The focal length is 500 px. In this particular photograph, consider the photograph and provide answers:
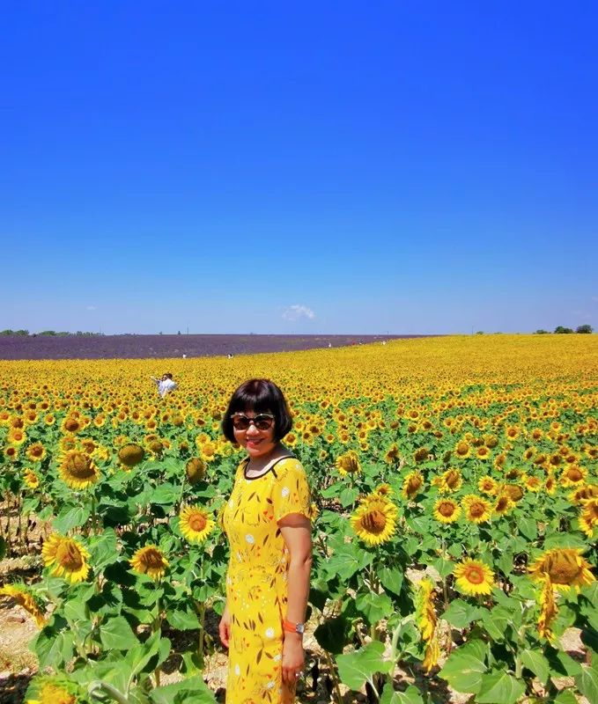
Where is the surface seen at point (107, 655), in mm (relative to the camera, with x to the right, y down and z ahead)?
(-873, 1380, 2279)

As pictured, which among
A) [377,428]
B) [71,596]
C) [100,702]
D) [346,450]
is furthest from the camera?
[377,428]

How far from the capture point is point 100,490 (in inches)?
127

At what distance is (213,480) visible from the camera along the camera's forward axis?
217 inches

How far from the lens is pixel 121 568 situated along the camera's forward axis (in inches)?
113

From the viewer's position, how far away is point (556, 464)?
536 cm

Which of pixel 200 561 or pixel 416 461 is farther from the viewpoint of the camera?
pixel 416 461

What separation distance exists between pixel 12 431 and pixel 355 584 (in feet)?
14.9

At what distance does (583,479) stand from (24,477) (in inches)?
215

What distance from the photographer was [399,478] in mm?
4680

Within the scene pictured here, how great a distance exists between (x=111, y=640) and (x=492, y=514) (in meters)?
2.82

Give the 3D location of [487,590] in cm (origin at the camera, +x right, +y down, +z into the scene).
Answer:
(106, 134, 281)

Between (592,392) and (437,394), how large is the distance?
4774 millimetres

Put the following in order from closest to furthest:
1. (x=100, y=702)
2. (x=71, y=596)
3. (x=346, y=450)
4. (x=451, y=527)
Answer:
(x=100, y=702)
(x=71, y=596)
(x=451, y=527)
(x=346, y=450)

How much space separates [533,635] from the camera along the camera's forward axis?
2.07 m

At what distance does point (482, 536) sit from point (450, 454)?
2.27 m

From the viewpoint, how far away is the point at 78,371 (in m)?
23.8

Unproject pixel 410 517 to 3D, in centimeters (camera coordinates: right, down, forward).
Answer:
(81, 120, 364)

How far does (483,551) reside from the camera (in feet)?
12.1

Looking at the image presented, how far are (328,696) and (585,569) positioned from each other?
1.92m

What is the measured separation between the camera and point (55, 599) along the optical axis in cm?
227

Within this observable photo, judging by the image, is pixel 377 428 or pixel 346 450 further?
pixel 377 428

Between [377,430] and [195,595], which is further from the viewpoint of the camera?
[377,430]
